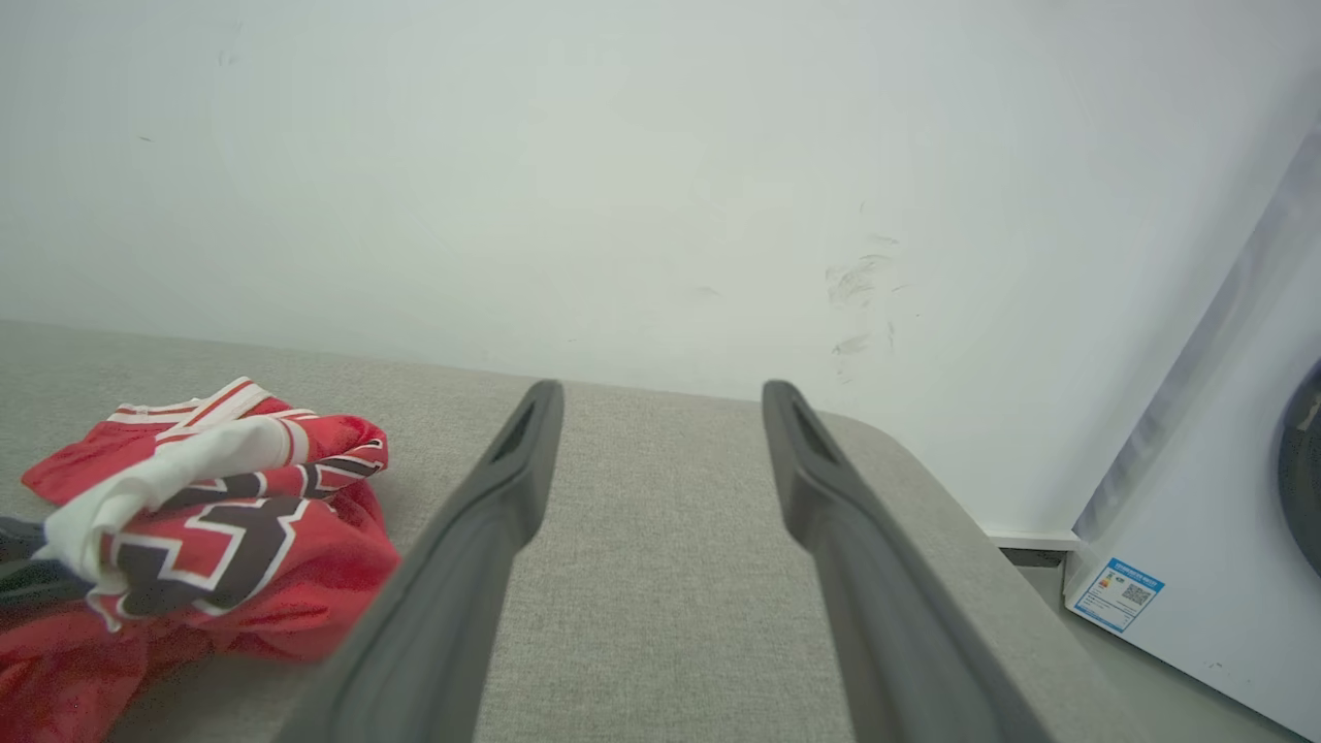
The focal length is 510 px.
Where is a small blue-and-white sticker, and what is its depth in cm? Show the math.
Position in the image: (1121, 591)
Endpoints: (1096, 578), (1140, 612)
Apparent size = sqrt((1140 - 1096)**2 + (612 - 578)**2) = 56 px
Actual size ~ 7.9 cm
Distance = focal length * actual size / apparent size = 510 * 7.9 / 56 = 71.9 cm
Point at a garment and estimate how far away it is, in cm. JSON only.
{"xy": [218, 524], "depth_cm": 16.8}
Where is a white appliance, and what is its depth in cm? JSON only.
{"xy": [1194, 579], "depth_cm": 67.4}
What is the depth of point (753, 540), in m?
0.325
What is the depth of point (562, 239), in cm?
59.8
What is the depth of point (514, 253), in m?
0.600
